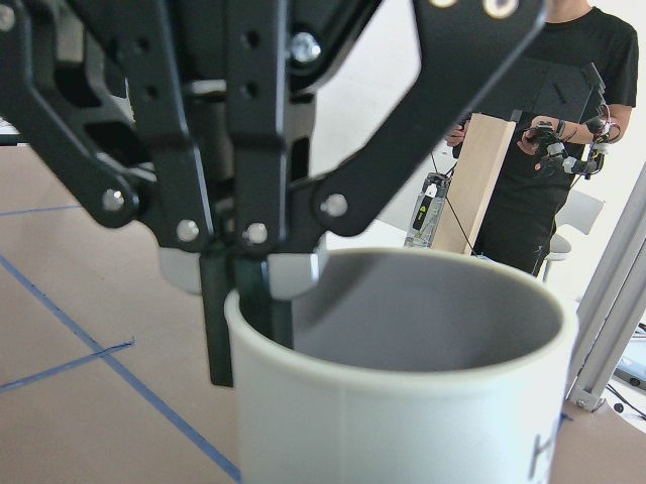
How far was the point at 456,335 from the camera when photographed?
0.15m

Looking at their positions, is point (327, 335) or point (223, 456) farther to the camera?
point (223, 456)

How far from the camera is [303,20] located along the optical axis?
9.7cm

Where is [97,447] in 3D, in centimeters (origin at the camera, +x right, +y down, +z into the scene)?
(-18.5, 16.9, 37.9)

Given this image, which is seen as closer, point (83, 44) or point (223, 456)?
point (83, 44)

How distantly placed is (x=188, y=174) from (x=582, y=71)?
1183 mm

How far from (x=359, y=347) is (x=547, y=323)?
64 millimetres

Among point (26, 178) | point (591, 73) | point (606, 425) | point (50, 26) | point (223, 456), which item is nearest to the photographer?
point (50, 26)

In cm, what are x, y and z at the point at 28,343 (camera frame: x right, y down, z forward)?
(-30.3, 10.6, 47.7)

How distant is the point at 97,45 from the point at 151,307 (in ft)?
1.71

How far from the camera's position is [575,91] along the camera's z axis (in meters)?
1.06

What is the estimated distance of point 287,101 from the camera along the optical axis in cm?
10.5

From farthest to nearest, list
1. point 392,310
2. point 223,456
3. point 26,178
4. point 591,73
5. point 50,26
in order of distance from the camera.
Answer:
point 591,73, point 26,178, point 223,456, point 392,310, point 50,26

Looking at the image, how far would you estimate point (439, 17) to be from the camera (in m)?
0.09

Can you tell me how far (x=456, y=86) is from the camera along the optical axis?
94 millimetres

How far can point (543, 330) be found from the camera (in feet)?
0.40

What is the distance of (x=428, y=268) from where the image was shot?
0.15 m

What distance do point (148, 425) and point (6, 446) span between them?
0.348ft

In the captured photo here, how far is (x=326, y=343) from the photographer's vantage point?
0.529ft

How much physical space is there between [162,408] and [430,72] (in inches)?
16.77

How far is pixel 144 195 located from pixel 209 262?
24 mm

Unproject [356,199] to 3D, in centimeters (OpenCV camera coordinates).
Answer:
(0.8, -1.0, 10.8)

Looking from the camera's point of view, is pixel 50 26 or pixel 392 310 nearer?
pixel 50 26
